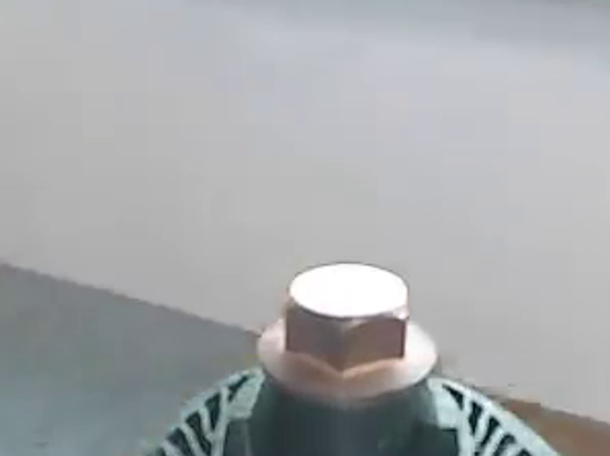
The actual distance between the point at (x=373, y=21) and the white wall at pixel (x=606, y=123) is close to 13.4 centimeters.
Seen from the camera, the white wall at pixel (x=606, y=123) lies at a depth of 43.6 centimeters.
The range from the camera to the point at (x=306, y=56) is 51.3 centimeters.
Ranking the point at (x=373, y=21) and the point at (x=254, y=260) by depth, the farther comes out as the point at (x=254, y=260).
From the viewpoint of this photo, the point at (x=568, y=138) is 44.9 centimeters away.
